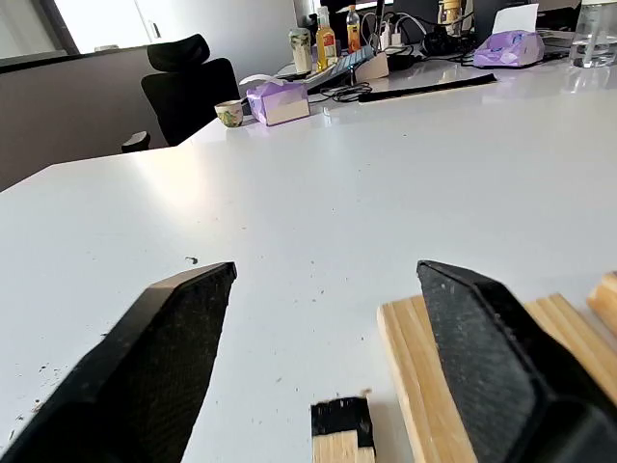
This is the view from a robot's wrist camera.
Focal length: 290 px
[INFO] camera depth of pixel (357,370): 0.162 m
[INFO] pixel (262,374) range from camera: 0.169 m
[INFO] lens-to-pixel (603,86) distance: 0.447 m
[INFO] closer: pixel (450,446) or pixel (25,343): pixel (450,446)
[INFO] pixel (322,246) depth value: 0.264 m
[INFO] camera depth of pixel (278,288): 0.226 m
